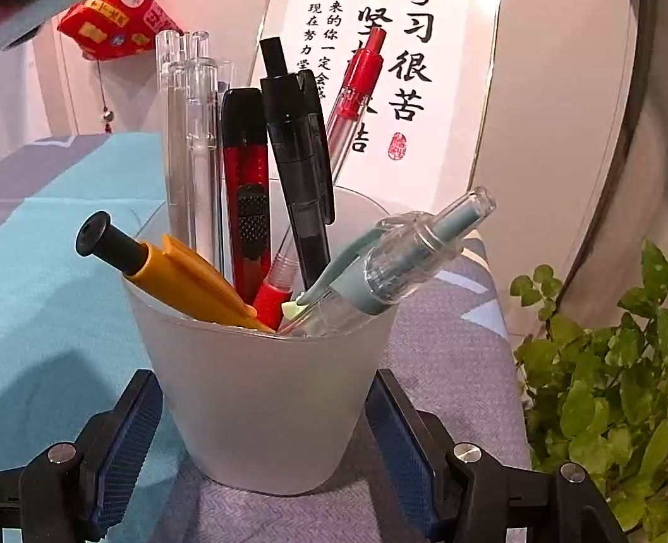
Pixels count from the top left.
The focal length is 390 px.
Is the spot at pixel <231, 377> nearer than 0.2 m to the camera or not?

Yes.

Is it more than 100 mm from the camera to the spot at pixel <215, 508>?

Yes.

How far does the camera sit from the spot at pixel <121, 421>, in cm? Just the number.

7.9

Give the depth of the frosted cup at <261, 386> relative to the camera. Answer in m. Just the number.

0.087

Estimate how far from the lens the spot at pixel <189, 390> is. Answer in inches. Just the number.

3.6

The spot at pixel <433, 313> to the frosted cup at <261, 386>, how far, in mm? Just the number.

150

